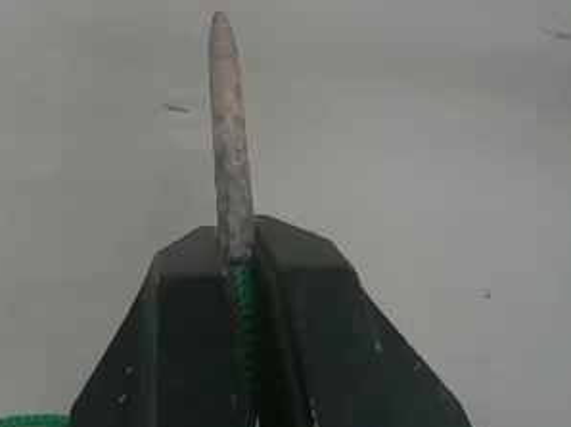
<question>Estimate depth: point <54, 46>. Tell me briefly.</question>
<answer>Roughly 6.7 inches from the viewpoint.</answer>
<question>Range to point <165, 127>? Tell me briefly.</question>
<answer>Roughly 6.4 inches from the viewpoint.</answer>
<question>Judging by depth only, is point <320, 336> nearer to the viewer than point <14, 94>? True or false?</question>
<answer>true</answer>
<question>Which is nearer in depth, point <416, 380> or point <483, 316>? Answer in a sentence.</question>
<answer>Point <416, 380> is nearer the lens.</answer>
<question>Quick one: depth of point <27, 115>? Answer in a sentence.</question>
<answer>It's 6.3 inches away.</answer>
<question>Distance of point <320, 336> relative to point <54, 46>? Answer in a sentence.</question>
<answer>They're about 4.9 inches apart.</answer>
